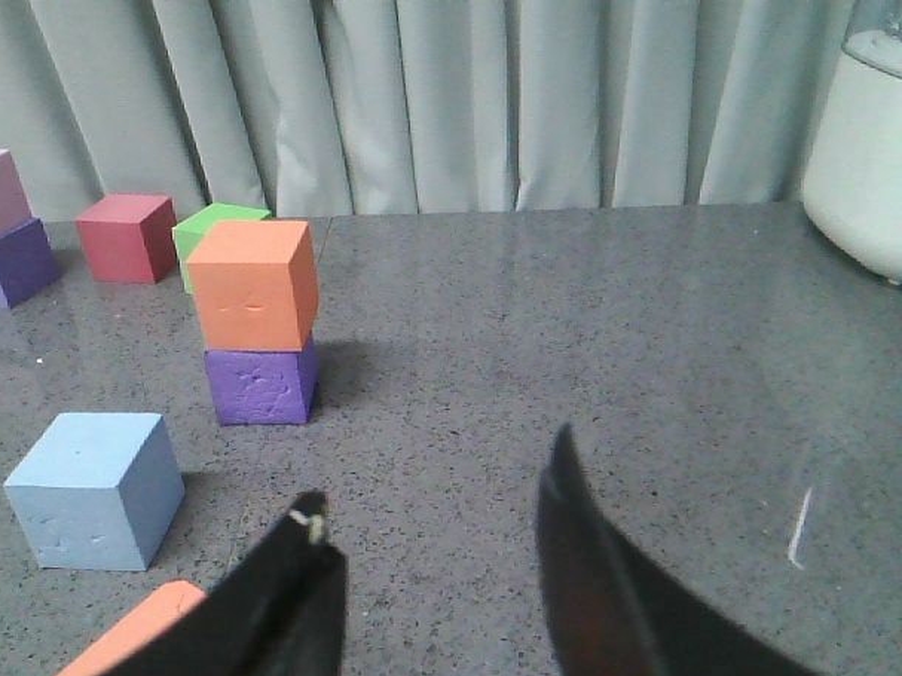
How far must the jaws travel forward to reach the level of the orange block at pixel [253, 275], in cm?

31.4

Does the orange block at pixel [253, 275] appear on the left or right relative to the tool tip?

left

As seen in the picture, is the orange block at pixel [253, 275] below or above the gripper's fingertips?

above

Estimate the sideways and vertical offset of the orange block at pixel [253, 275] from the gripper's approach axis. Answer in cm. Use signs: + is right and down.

(-10.3, 4.4)

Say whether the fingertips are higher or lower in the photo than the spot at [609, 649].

higher

